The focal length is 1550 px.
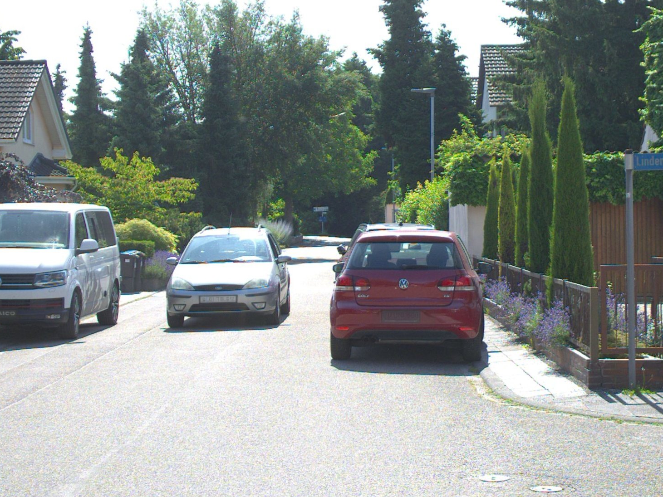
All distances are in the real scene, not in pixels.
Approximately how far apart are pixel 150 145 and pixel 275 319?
35477 mm

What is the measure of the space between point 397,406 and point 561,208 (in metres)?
6.32

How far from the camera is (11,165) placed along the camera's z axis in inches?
1509

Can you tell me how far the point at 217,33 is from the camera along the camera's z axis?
65430 mm

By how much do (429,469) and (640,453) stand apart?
1658mm

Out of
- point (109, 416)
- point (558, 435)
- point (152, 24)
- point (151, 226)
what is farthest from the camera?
point (152, 24)

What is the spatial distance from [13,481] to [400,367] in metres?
7.93

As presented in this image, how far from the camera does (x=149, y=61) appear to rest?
59749 mm

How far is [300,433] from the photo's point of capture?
1154cm

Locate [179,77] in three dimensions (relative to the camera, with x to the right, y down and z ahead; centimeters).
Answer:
(-609, -681, 6232)

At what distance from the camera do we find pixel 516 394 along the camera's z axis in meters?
14.6

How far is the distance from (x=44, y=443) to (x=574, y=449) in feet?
12.6

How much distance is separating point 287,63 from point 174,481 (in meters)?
56.4

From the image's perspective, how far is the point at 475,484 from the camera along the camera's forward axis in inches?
367

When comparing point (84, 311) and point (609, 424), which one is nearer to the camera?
point (609, 424)

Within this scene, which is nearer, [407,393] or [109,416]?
[109,416]

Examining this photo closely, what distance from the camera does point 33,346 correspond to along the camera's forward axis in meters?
20.9

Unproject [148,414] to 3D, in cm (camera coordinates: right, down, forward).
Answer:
(-151, 136, 1285)

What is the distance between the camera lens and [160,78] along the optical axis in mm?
60026

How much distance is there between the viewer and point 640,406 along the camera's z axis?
1323cm

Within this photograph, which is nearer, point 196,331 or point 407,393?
point 407,393

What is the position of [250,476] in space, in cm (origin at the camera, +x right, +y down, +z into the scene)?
(-51, 142, 974)

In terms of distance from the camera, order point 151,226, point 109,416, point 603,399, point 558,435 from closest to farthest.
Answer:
point 558,435, point 109,416, point 603,399, point 151,226
